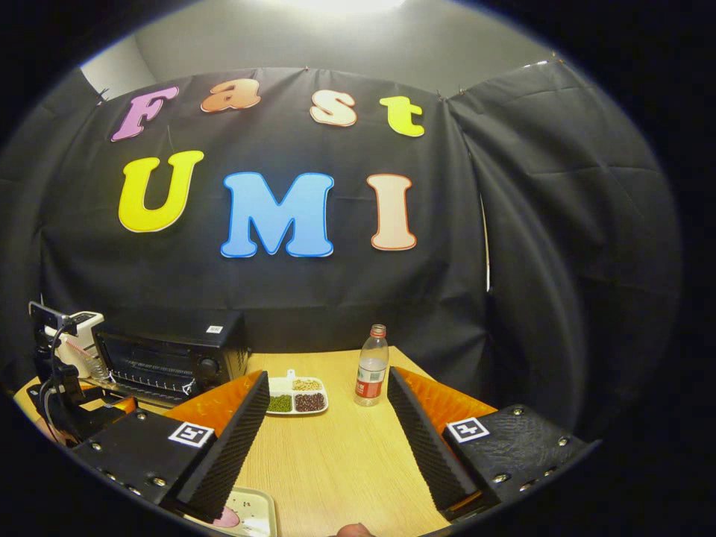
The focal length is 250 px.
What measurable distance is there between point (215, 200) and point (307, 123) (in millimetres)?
425

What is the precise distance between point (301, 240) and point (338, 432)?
21.85 inches

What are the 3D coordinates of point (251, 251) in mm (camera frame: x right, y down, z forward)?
(-293, -55, 616)

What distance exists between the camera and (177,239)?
54.4 cm

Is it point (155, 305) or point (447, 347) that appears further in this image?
point (447, 347)

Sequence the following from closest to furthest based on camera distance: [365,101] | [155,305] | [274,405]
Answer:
[274,405] → [155,305] → [365,101]

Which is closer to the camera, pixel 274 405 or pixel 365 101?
pixel 274 405

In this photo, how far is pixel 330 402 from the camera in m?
0.450

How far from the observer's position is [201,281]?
576 millimetres

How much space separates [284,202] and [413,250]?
44.5 centimetres

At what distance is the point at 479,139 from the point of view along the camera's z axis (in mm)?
818

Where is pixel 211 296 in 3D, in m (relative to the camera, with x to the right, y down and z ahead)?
(-0.417, 0.091, 0.587)

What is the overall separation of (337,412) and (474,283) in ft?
2.320

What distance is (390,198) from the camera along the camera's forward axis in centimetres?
75.2

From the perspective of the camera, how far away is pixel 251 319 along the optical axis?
2.062 feet

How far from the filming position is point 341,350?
0.731 metres

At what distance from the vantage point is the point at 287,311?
2.171 feet

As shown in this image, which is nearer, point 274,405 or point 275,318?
point 274,405

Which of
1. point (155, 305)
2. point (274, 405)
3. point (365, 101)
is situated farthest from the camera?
point (365, 101)

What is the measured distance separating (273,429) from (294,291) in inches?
16.96

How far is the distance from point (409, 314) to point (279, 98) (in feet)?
3.273

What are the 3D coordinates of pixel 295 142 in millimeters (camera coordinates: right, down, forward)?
(-183, -458, 647)

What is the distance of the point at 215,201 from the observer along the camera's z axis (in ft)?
1.891
